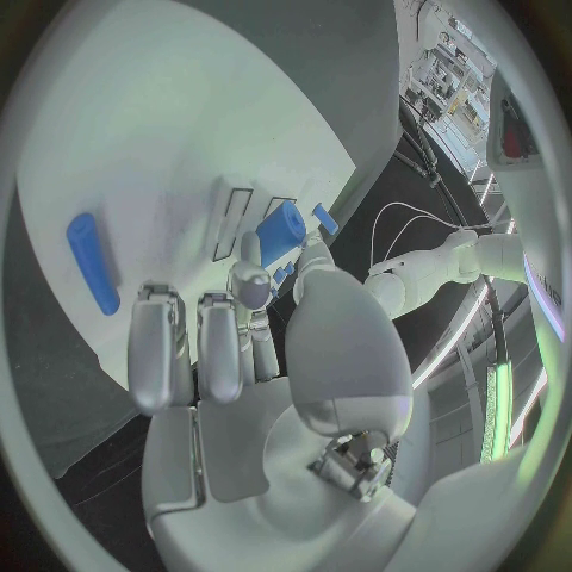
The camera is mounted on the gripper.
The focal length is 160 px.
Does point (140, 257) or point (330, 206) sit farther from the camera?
point (330, 206)

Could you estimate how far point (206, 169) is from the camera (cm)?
8.1 cm

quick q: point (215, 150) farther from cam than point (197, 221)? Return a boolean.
false

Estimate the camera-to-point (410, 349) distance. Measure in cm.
84.0 cm

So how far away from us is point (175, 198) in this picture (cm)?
7.7 cm

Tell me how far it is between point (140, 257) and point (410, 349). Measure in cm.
128.3 cm

